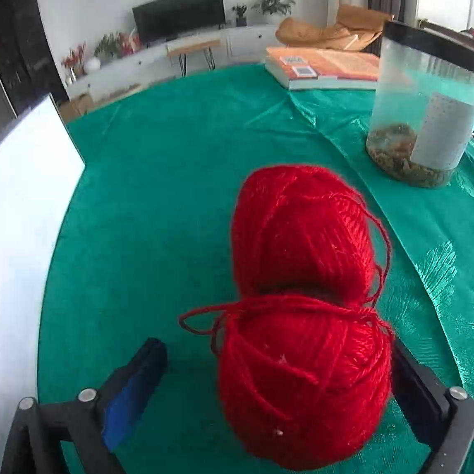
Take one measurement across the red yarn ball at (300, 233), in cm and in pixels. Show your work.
Actual size ≈ 5.0 cm
Edge pixels: (231, 228), (370, 239)
Size in the image = √((370 − 231)² + (239 − 228)²) = 139 px
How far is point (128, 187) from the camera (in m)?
0.181
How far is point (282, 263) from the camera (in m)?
0.081
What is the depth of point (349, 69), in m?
0.268
